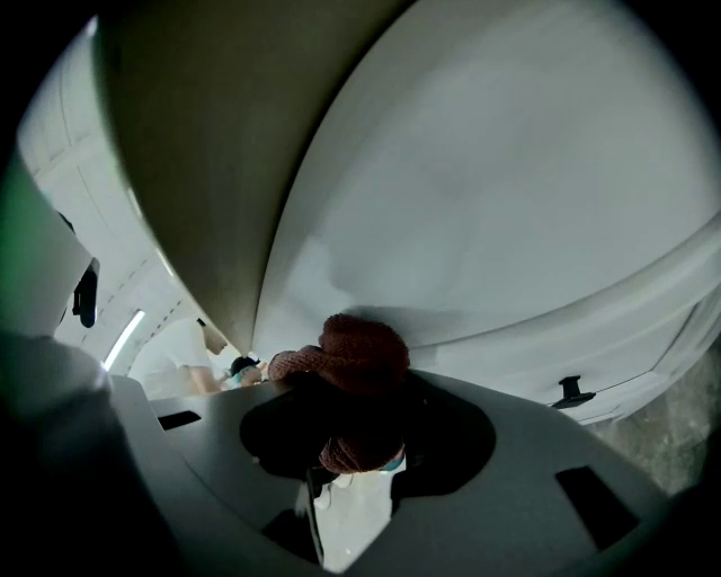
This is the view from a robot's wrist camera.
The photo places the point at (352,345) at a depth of 90 millimeters.
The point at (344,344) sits 90 millimeters from the camera.
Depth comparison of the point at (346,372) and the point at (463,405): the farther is the point at (346,372).
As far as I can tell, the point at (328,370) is 83 millimeters from the camera.
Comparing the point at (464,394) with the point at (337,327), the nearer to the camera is the point at (464,394).
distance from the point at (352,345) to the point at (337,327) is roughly 14 millimeters
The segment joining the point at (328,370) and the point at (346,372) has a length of 10 millimeters.
